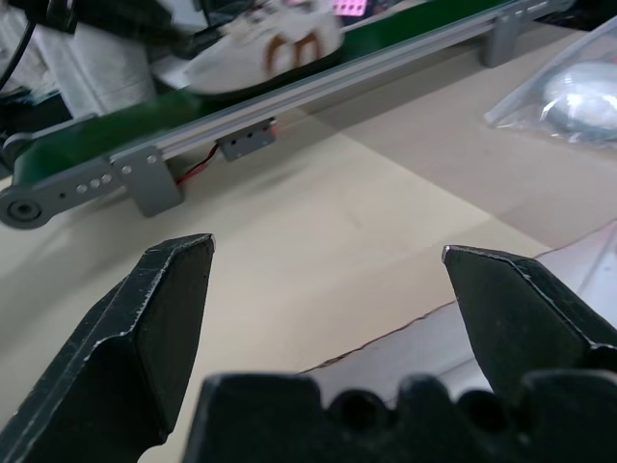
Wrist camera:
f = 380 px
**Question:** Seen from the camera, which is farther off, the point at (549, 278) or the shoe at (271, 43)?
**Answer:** The shoe at (271, 43)

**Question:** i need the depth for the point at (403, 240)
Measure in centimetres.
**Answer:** Approx. 29 centimetres

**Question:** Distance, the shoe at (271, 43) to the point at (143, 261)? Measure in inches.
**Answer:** Approx. 12 inches

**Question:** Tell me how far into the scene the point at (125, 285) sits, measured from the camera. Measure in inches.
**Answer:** Approx. 3 inches

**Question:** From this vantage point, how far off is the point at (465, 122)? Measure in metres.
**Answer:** Approx. 0.39 metres

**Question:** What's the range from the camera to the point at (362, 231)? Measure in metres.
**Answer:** Approx. 0.30 metres

